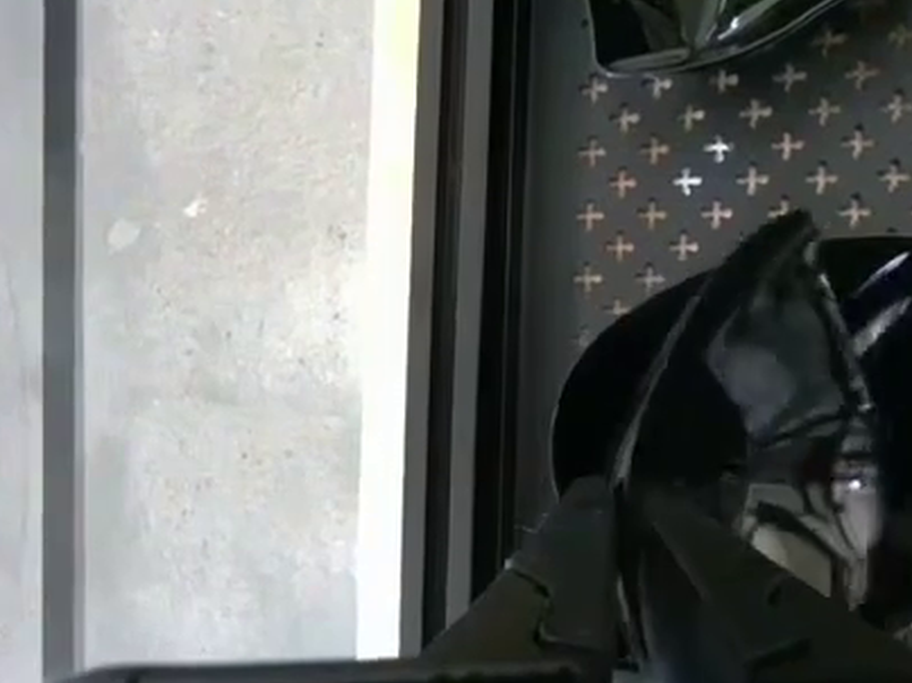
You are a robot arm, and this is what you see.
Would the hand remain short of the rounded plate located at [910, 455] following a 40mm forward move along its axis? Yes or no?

No

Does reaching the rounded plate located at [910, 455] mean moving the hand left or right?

right

